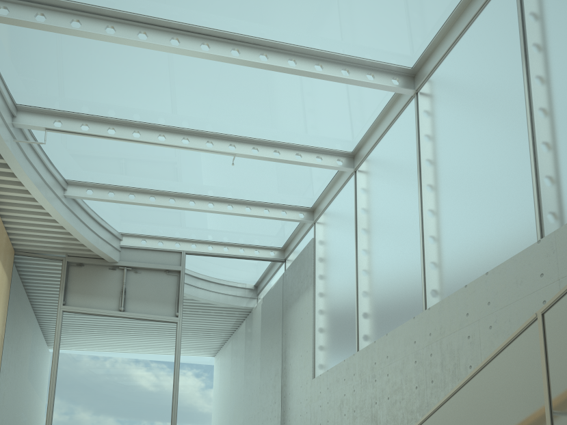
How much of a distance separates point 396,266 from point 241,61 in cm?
268

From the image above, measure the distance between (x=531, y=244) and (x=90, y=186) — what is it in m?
6.68

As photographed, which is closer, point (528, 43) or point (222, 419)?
point (528, 43)

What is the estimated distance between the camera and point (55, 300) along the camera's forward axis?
32.4ft

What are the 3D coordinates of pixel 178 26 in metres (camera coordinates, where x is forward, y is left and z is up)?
(6.41, 1.02, 1.72)

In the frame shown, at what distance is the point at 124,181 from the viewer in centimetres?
907

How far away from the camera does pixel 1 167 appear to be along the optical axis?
25.2 ft

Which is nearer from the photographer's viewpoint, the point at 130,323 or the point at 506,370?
the point at 506,370

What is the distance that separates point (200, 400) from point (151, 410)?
85cm

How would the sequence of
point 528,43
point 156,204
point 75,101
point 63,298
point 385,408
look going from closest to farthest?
1. point 528,43
2. point 385,408
3. point 75,101
4. point 156,204
5. point 63,298

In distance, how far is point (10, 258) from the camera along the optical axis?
970 centimetres

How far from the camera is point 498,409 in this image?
6.68 ft

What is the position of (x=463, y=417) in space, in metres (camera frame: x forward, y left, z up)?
(2.23, -0.74, -0.81)

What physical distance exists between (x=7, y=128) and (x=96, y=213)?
291 cm

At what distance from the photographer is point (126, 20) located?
6295 millimetres

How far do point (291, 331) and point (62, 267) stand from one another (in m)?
4.07

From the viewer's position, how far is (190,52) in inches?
252

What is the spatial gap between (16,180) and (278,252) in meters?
4.98

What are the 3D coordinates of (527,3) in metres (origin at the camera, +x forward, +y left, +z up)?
(5.33, -1.98, 1.63)

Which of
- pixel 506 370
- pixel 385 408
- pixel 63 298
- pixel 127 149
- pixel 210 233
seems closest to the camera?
pixel 506 370

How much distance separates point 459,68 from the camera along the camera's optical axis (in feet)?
20.4

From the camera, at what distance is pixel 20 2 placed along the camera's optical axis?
604 cm

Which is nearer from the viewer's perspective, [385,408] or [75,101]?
[385,408]
